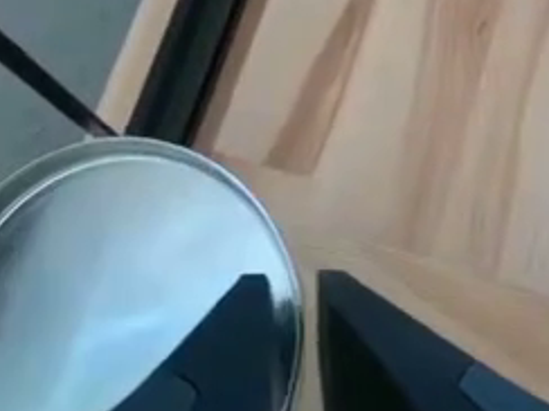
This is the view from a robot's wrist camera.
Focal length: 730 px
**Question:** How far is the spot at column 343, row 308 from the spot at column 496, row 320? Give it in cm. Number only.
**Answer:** 12.2

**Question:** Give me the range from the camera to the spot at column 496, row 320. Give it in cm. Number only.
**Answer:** 20.1

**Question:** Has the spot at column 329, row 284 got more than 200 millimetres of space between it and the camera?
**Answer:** no

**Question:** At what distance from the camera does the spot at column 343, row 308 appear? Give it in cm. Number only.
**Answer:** 9.1

